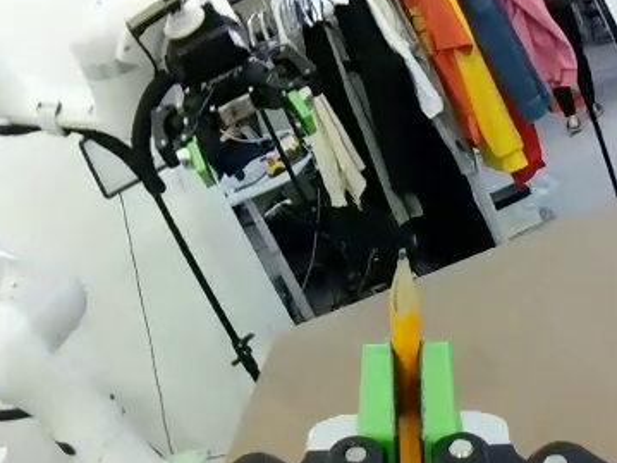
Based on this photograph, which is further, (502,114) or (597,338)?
(502,114)

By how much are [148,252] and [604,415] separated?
5.581ft

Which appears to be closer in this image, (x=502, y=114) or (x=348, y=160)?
(x=502, y=114)

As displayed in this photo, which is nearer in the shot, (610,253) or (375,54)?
(610,253)

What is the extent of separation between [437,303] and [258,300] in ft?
5.763

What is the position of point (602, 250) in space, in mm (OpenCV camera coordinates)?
(354, 25, 697)

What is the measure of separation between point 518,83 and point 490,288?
1.106 metres

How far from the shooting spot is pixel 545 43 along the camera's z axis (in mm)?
1719

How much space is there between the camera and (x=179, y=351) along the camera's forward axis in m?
1.980

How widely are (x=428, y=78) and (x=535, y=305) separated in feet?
3.984

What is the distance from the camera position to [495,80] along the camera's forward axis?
1705mm

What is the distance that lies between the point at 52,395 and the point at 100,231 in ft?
3.670

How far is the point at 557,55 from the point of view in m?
1.709

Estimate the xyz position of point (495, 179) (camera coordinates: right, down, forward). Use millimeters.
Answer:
(1041, -287, 3363)

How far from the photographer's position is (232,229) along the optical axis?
2.459 meters

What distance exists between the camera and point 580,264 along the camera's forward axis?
27.58 inches

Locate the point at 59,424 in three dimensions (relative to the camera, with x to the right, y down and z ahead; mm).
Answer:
(-359, 270, 811)

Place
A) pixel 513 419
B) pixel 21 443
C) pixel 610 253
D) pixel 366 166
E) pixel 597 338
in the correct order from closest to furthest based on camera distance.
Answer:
pixel 513 419 < pixel 597 338 < pixel 610 253 < pixel 21 443 < pixel 366 166

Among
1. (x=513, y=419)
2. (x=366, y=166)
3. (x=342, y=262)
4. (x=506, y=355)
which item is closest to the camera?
(x=513, y=419)

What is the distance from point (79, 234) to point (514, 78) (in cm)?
135.8

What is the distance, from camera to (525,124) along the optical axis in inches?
67.98

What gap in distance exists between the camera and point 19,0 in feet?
5.865

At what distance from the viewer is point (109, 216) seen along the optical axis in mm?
1898
